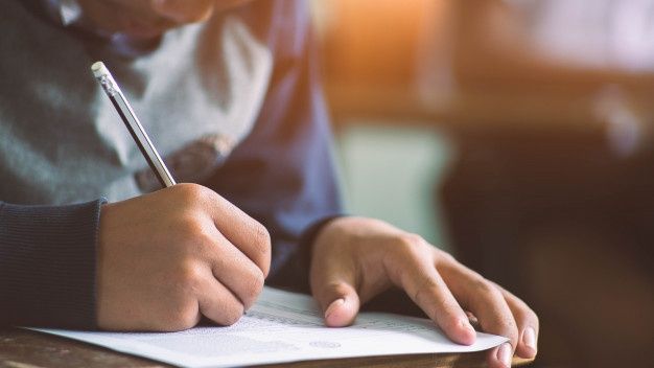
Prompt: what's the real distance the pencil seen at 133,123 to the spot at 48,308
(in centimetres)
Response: Roughly 11.3 cm.

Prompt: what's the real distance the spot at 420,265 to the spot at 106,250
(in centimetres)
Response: Roughly 19.2 cm.

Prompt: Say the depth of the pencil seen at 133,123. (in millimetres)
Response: Roughly 765 mm.

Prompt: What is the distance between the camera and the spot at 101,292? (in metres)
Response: Roughly 0.727 m.

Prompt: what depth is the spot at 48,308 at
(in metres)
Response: Roughly 0.728 m.

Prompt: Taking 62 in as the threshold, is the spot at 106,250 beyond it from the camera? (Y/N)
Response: N.

